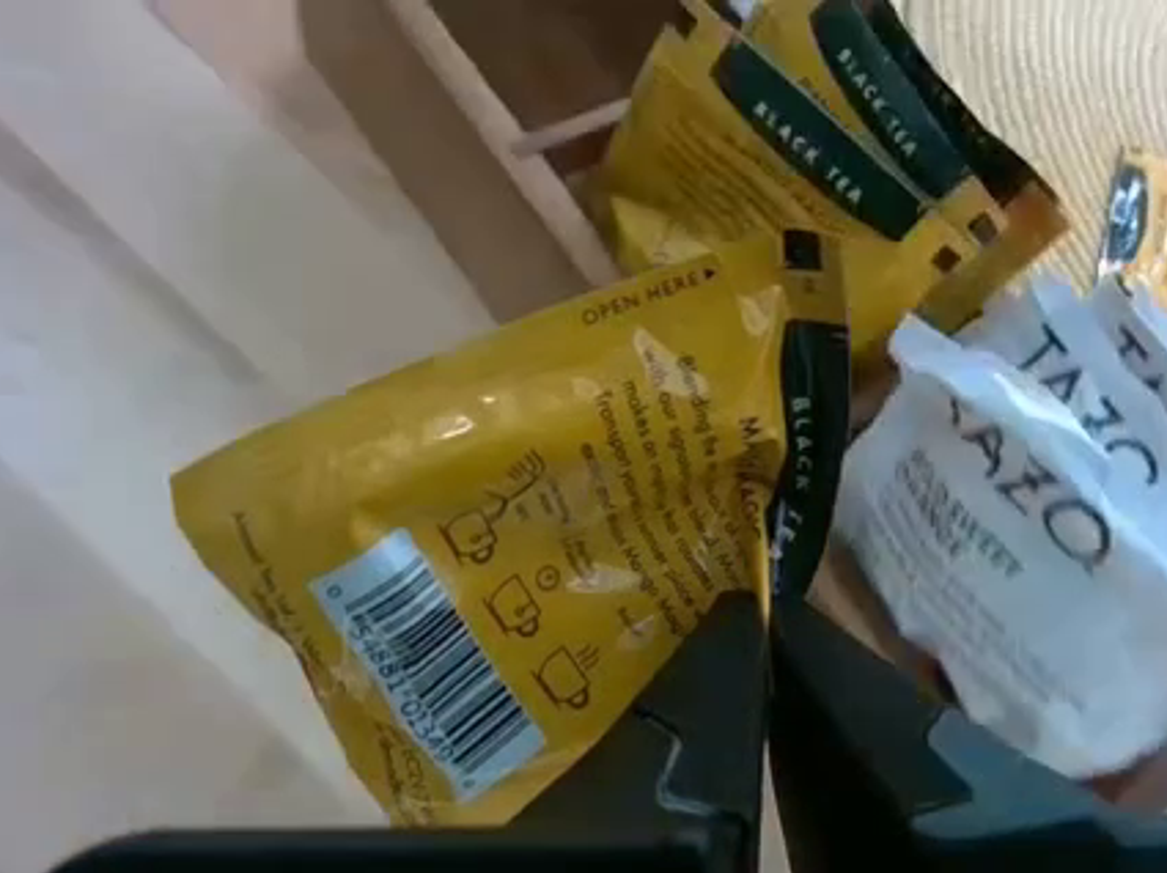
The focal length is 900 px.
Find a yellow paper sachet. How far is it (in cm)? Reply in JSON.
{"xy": [492, 522], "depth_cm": 10.6}
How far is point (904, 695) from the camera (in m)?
0.077
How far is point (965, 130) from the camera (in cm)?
15.8
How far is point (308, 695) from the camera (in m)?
0.170
